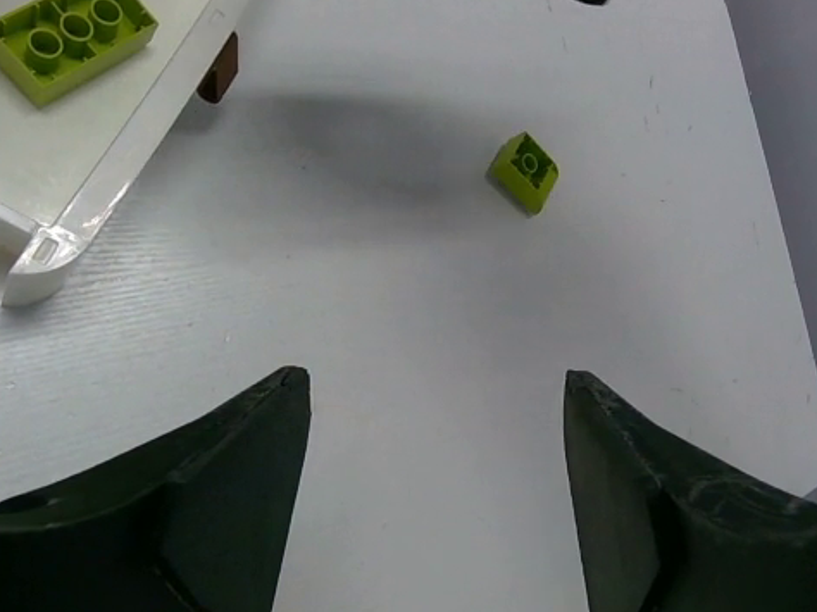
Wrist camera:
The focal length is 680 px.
I'm about to grab the small yellow-green lego at <523, 168>. How wide is it? In centimeters, please. Tell me briefly. About 4.7 centimeters.
If I'm looking through this camera, how far away is the small yellow-green lego at <523, 168>? In centimeters, please. Tell me briefly. The camera is 46.1 centimeters from the small yellow-green lego at <523, 168>.
